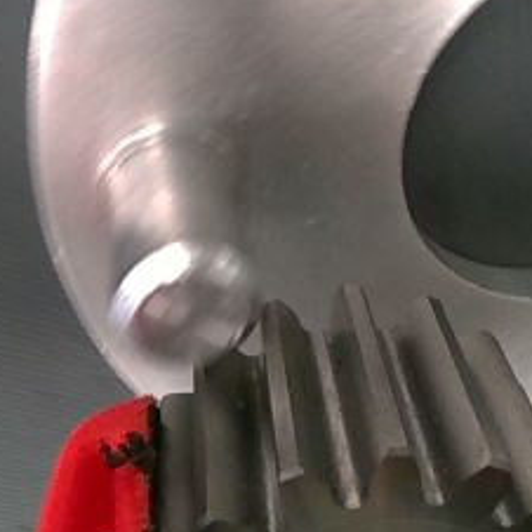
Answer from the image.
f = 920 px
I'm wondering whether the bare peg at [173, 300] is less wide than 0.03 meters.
Yes.

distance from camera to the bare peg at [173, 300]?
Approx. 10.1 centimeters.

